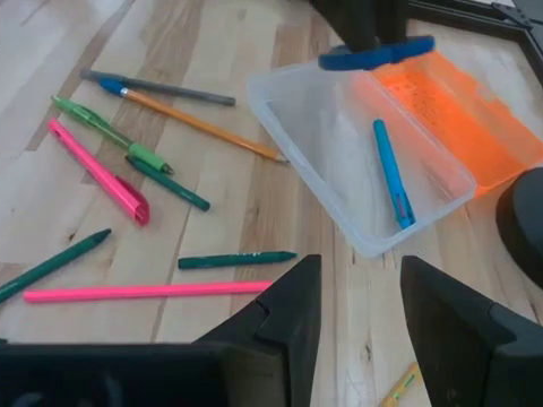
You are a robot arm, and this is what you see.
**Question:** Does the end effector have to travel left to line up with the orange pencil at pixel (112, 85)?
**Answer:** yes

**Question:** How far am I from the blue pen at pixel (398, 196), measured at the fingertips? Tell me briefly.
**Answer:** About 236mm.

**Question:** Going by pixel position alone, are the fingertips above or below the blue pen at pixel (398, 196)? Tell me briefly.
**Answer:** The fingertips appear below the blue pen at pixel (398, 196) in the picture.

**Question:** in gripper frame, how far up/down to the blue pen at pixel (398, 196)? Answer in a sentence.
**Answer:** The gripper should go 54mm down.

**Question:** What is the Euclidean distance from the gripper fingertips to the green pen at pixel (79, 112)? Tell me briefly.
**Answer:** 333mm, roughly.

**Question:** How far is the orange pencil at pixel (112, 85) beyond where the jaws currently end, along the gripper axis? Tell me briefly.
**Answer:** About 276mm.

